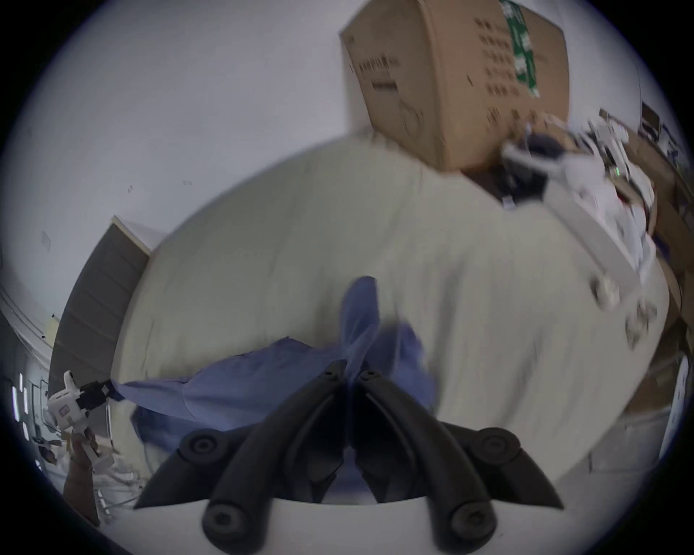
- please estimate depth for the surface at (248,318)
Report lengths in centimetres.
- 33.5 centimetres
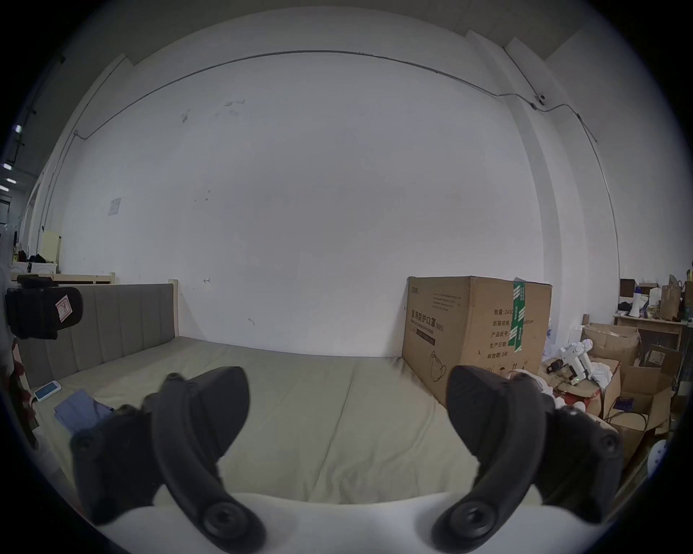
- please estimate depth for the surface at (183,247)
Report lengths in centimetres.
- 110.2 centimetres
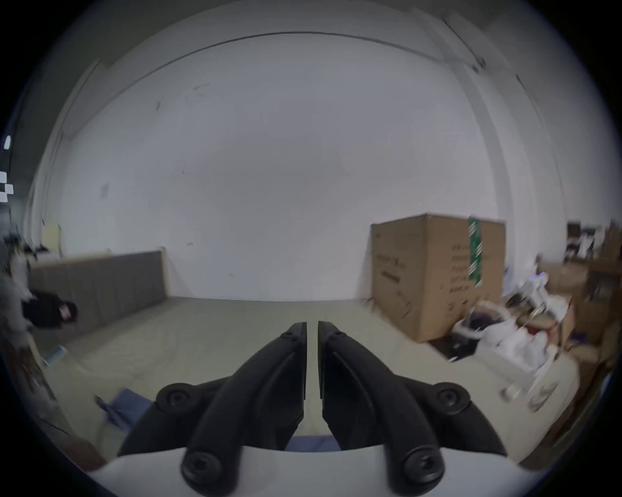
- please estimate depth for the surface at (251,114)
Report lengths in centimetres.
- 110.2 centimetres
